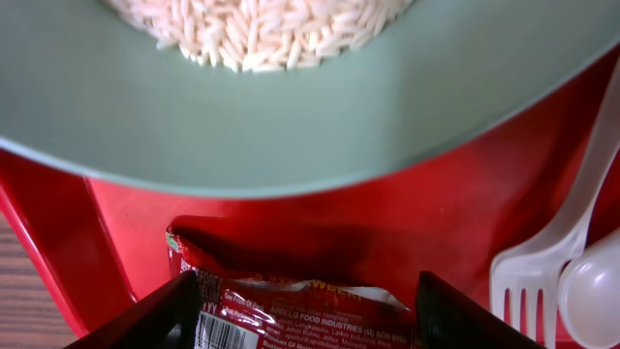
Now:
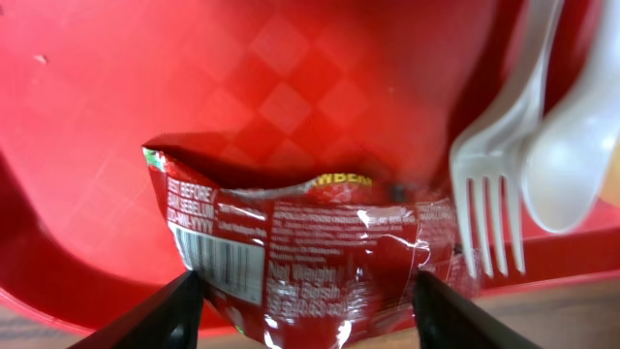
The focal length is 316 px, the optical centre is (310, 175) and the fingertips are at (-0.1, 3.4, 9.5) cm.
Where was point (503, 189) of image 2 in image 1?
[540, 301]
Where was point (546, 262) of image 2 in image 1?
out of view
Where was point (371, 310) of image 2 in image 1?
out of view
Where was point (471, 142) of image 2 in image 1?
[514, 259]
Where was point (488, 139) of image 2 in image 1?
[532, 258]
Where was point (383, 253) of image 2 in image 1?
out of view
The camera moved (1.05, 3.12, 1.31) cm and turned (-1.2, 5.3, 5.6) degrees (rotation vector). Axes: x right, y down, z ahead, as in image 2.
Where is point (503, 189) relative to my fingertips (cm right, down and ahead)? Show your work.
Same point in image 1: (540, 301)
Lens distortion: small
Corrected for the turn = (540, 301) rotated by (1.2, -5.3, -5.6) degrees = (506, 266)
Parallax in y = 266 - 189 = 77 px
Pixels from centre = 266 - 175 = 91 px
Depth = (focal length · move down - pixels from centre · move ahead) / parallax = (316 · 3.12 - 91 · 1.31) / 77 = (985.92 - 119.21) / 77 = 866.71 / 77 = 11.3 cm
Right of the camera = (x - centre x) · depth / focal length = (503 - 310) · 11.3 / 316 = 6.9 cm
Down from the camera = (y - centre y) · depth / focal length = (189 - 175) · 11.3 / 316 = 0.5 cm
Offset = (right, down, depth) - fingertips = (6.9, 0.5, 11.3) - (-0.1, 3.4, 9.5) = (7.0, -2.9, 1.8) cm
If I closed now, would that point be between the fingertips? no
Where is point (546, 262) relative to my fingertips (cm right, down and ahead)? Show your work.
Same point in image 1: out of view, so can't triangulate
Depth by eye ≈ 13.0 cm
Right of the camera ≈ 9.9 cm
Down from the camera ≈ 3.6 cm
Offset = (right, down, depth) - fingertips = (9.9, 3.6, 13.0) - (-0.1, 3.4, 9.5) = (10.0, 0.2, 3.5) cm
If I closed now, would that point be between the fingertips? no
